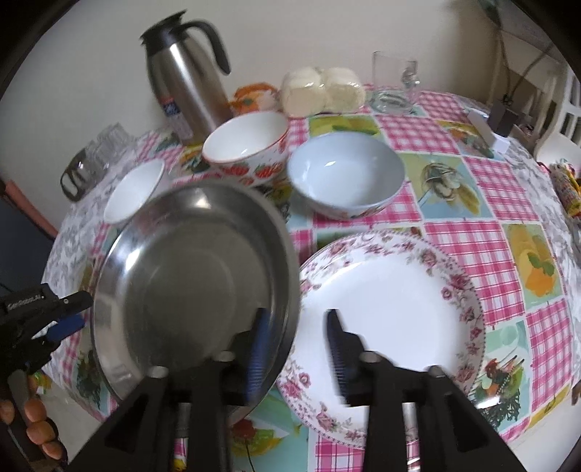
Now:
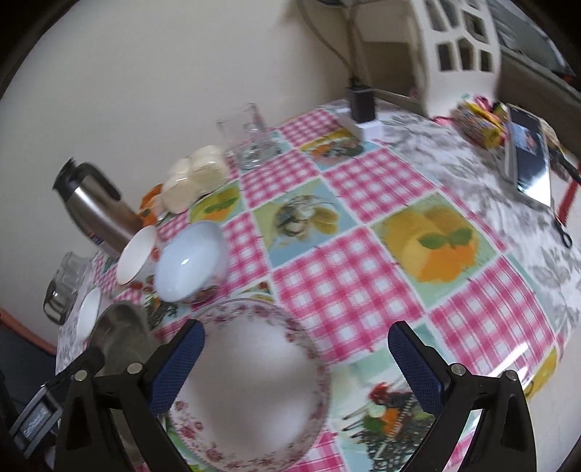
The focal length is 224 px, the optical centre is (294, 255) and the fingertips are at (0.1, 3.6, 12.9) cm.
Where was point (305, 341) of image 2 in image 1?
[467, 301]
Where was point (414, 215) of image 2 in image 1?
[526, 233]
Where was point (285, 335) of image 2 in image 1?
[441, 290]
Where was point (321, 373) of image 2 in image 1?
[475, 336]
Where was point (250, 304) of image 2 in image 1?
[420, 245]
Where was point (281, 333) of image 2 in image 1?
[438, 287]
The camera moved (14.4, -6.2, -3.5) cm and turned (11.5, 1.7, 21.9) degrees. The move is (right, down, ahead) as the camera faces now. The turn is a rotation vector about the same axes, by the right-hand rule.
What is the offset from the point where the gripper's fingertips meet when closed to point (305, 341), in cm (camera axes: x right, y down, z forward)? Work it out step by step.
Same point in image 1: (467, 301)
Lens distortion: too large to triangulate
Depth by eye: about 18.1 cm
Right of the camera: about 1.0 cm
Down from the camera: about 7.3 cm
Offset = (right, down, depth) - fingertips = (1.0, 7.3, 18.1) - (0.1, 3.6, 12.9) = (0.9, 3.7, 5.2) cm
Between the fingers? no
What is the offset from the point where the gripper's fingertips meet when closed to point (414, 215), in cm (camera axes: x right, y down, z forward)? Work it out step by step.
Same point in image 1: (526, 233)
Lens distortion: too large to triangulate
Depth by eye: about 23.5 cm
Right of the camera: about 14.2 cm
Down from the camera: about -4.8 cm
Offset = (right, down, depth) - fingertips = (14.2, -4.8, 23.5) - (0.1, 3.6, 12.9) = (14.1, -8.4, 10.6) cm
Between the fingers? no
